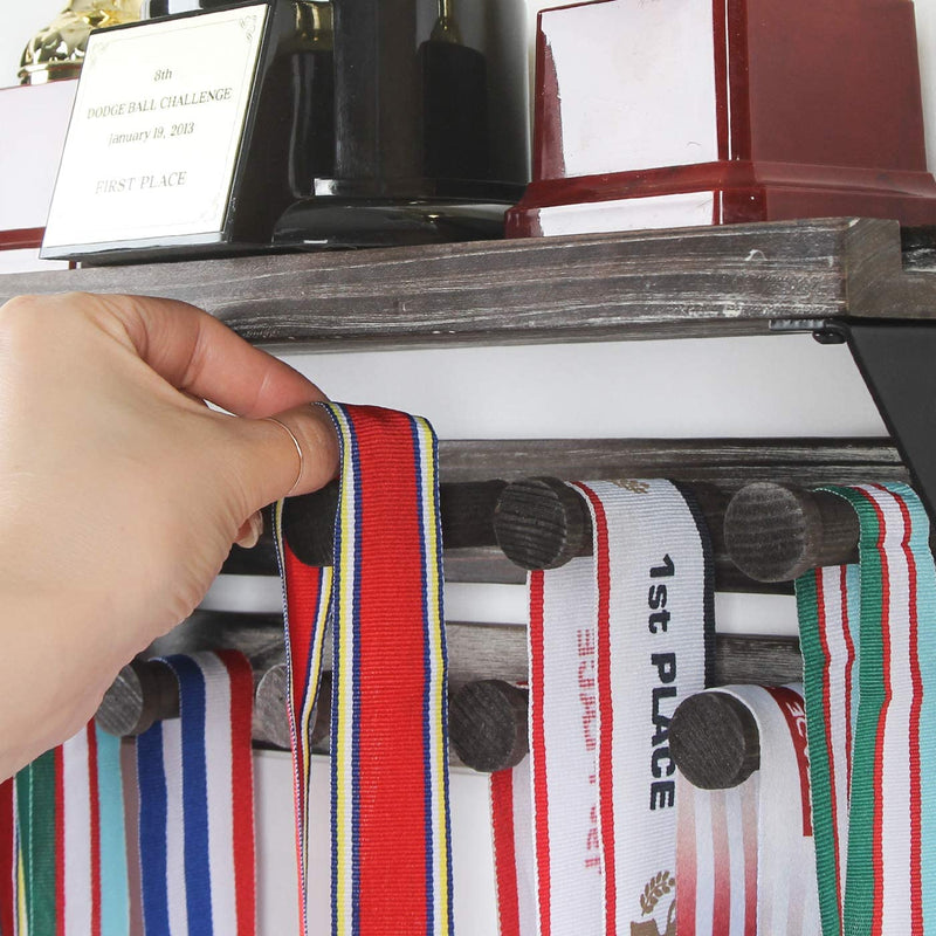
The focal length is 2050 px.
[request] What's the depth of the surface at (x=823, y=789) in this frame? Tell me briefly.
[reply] Somewhere near 54.9 centimetres.
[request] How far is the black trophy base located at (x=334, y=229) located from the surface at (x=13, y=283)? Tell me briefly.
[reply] The distance is about 11.2 centimetres.
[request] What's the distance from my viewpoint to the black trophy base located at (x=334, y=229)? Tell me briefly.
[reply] That's 59.0 centimetres.
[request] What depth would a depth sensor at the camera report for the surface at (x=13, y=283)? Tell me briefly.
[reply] The depth is 63.5 centimetres.
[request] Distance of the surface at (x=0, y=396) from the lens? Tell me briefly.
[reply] Maybe 51.9 centimetres.
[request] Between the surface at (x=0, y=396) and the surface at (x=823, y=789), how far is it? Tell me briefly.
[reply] My estimate is 23.9 centimetres.
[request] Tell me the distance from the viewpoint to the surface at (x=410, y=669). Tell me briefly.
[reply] 57.9 centimetres.
